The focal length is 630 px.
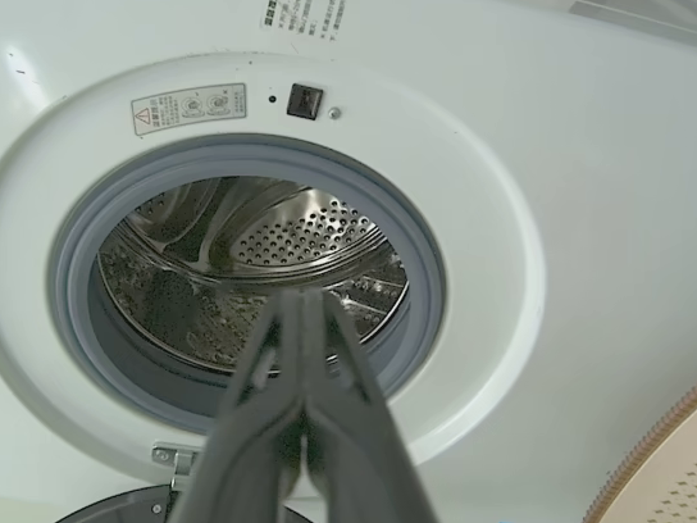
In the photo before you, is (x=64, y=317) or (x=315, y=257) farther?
(x=315, y=257)

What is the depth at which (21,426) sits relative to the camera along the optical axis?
59.4 centimetres

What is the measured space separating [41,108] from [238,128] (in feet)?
0.442

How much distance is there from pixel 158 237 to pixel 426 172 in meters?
0.573

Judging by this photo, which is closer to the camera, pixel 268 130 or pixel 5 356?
pixel 268 130

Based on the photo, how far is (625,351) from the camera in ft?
1.943

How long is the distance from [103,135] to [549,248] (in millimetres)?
351

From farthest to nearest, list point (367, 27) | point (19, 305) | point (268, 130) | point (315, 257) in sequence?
point (315, 257) > point (19, 305) > point (268, 130) > point (367, 27)

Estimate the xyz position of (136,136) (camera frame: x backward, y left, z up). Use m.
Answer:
(-0.449, 0.155, 0.091)

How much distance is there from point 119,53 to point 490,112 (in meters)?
0.248

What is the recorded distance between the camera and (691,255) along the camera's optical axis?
53.4 cm

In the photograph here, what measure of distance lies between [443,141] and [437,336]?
0.196m

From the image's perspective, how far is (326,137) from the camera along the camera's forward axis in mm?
464

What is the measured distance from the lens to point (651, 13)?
517 millimetres

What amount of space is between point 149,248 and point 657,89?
2.327 feet

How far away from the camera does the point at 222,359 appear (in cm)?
71.0

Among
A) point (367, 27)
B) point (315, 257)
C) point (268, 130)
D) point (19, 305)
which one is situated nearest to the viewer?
point (367, 27)

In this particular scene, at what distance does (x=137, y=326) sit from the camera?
642mm

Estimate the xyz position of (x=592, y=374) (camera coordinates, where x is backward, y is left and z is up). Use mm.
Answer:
(-607, -226, -106)

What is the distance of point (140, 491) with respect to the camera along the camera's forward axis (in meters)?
0.627

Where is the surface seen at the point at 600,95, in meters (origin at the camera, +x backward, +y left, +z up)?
(-0.444, -0.168, 0.112)

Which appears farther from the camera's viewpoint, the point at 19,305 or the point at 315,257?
the point at 315,257

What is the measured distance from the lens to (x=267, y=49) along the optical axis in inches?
15.79
